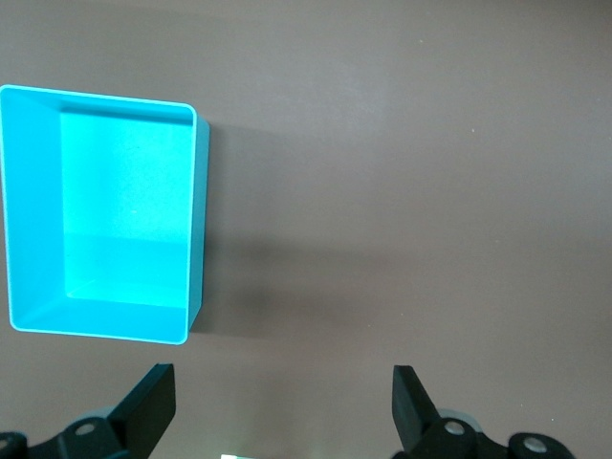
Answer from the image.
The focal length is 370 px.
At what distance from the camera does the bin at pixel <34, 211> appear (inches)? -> 20.0 in
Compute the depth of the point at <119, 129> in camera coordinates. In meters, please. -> 0.539 m
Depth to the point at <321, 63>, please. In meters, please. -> 0.526 m
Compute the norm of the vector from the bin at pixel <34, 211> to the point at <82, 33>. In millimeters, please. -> 258 mm
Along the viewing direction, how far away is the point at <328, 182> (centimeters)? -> 56.0 cm
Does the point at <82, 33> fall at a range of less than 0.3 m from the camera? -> No
